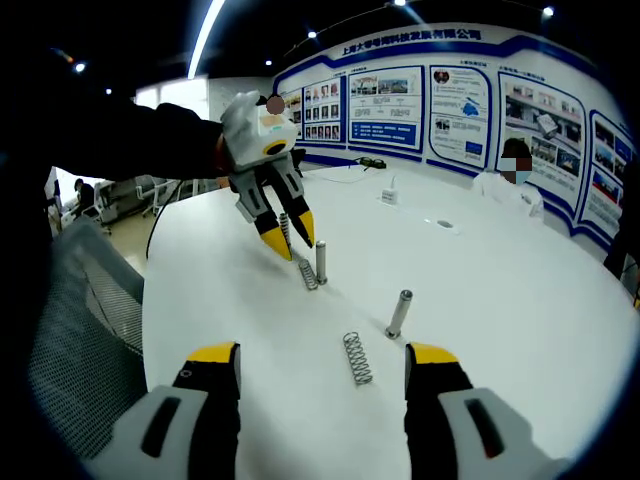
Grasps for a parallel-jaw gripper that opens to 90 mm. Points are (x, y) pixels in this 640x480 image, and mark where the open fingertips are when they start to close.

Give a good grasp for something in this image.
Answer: [[306, 264], [334, 263]]

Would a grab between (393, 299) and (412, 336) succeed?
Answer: Yes

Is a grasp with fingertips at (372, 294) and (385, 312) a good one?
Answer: No

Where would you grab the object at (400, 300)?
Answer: [[382, 311], [415, 321]]

